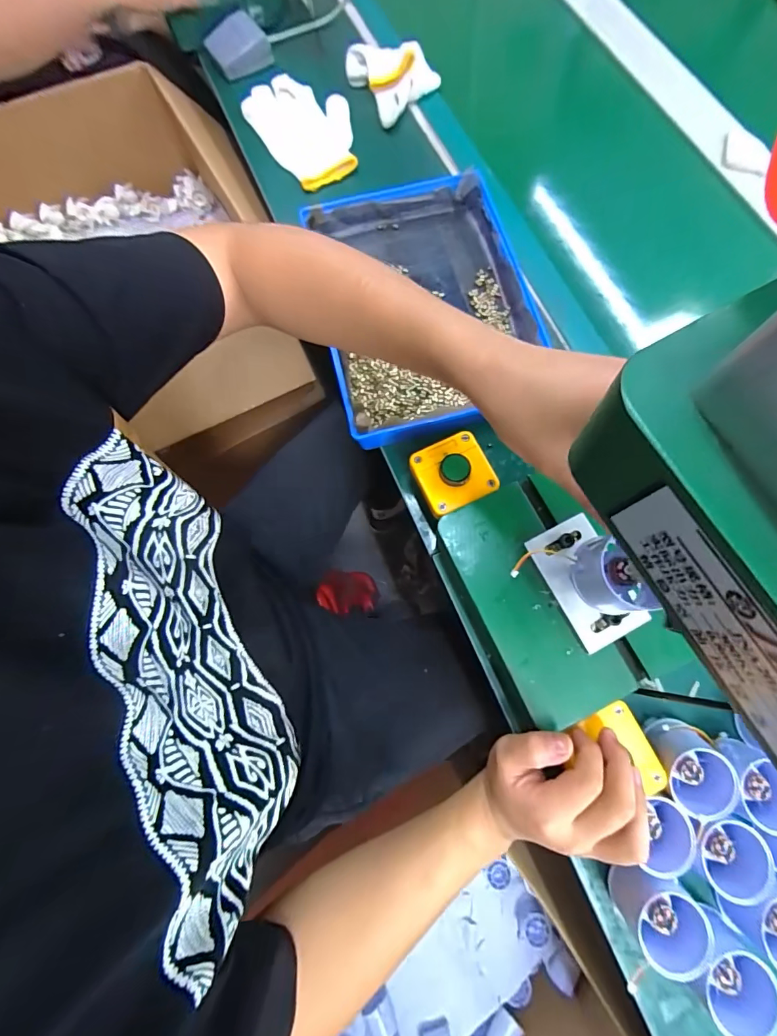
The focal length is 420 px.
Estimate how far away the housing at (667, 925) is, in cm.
32.7
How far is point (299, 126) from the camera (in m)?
0.608
